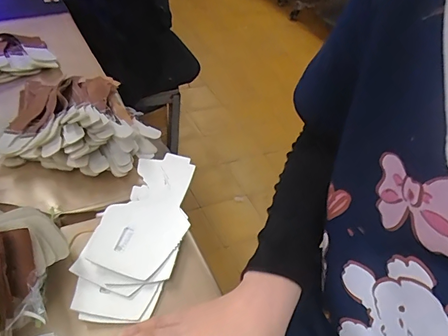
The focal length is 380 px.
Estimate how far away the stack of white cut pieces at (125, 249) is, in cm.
44.3
